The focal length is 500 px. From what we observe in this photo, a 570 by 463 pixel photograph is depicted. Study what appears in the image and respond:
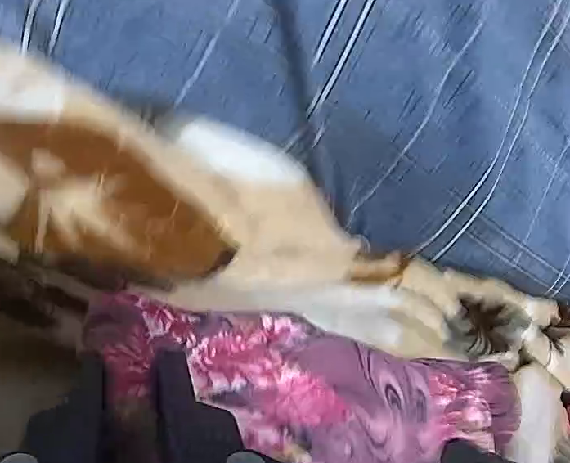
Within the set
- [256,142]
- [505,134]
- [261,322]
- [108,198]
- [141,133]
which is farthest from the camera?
[505,134]

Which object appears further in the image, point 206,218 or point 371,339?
point 371,339

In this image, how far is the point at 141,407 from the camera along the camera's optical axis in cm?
10.4

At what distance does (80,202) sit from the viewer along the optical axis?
0.596ft

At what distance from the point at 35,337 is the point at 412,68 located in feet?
0.771

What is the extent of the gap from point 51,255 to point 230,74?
125mm

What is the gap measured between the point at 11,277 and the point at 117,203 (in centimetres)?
5.9

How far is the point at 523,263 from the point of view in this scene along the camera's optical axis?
39.4 centimetres

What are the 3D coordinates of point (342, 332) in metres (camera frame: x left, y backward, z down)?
(-0.031, -0.258, 0.051)

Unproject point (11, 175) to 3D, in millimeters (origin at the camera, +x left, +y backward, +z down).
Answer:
(96, -161, -21)

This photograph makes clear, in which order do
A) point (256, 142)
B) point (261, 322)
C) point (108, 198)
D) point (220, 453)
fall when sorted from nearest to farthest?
point (220, 453) → point (261, 322) → point (108, 198) → point (256, 142)

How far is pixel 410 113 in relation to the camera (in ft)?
0.938

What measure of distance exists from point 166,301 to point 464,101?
0.721 feet

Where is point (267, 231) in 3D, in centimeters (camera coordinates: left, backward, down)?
(0.8, -25.1, 0.0)

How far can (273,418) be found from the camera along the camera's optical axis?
119 millimetres

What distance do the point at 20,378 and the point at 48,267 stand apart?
0.041 m

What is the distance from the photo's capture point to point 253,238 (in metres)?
0.244

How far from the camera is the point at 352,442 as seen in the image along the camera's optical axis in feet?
0.435

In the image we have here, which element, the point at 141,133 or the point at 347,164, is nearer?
the point at 141,133

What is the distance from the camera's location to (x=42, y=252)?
0.161 meters

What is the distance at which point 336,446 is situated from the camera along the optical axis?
12.8cm

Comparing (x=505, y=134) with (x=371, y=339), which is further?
(x=505, y=134)

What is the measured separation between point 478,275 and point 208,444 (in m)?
0.344
